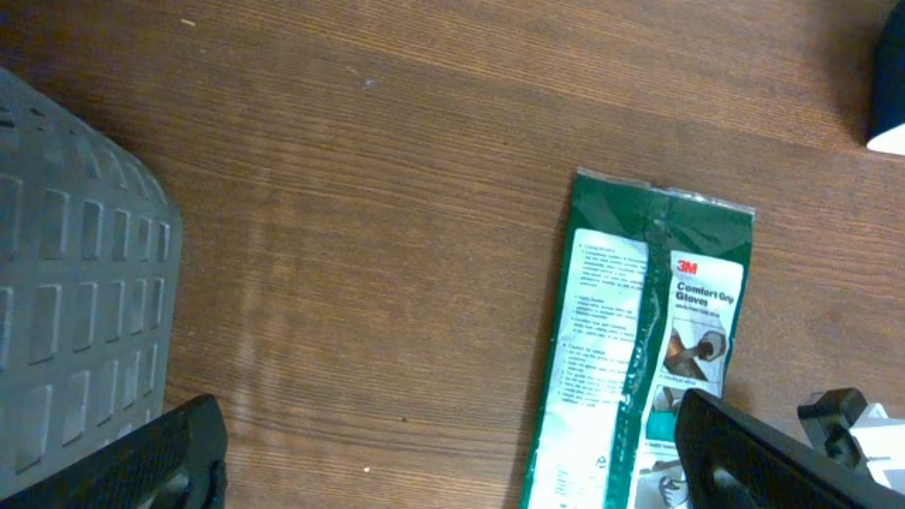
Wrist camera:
<question>Along the approach direction, how far must the gripper still advance to reach the grey perforated bin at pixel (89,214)?
1: 20.3 cm
2: 11.5 cm</question>
<answer>2</answer>
<question>Could you work out how far sideways the hand must move to line up with the packet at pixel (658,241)?
1: 14.6 cm to the left
2: 14.6 cm to the right</question>
<answer>2</answer>
<question>Give the lateral move that would center the gripper on the grey perforated bin.
1: 15.8 cm to the left
2: 15.8 cm to the right</question>
<answer>1</answer>
<question>How far away does the packet sit from the point where this was shot?
1: 7.3 cm
2: 32.6 cm
3: 15.4 cm
4: 69.1 cm</question>
<answer>2</answer>
